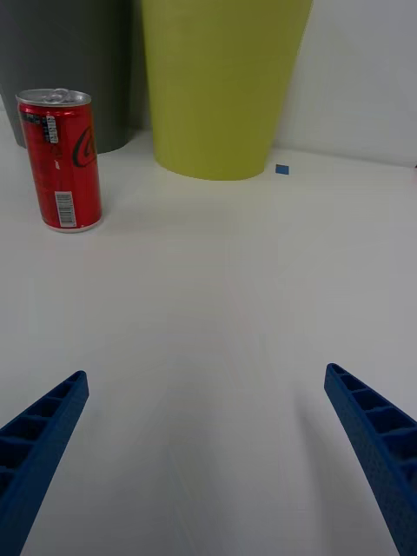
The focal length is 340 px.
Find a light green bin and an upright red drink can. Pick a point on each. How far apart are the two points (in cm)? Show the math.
Light green bin: pixel (221, 82), depth: about 35.2 cm
Upright red drink can: pixel (62, 162), depth: about 25.5 cm
Gap in the image plane: about 17.2 cm
Depth gap = 35.2 - 25.5 = 9.7 cm
Total distance = sqrt(gap in the image plane^2 + depth gap^2) = sqrt(17.2^2 + 9.7^2) = 19.7 cm
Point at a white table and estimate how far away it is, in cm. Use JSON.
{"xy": [216, 313], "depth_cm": 23.9}
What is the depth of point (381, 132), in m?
0.53
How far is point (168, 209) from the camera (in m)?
0.35
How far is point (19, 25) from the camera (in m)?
0.35
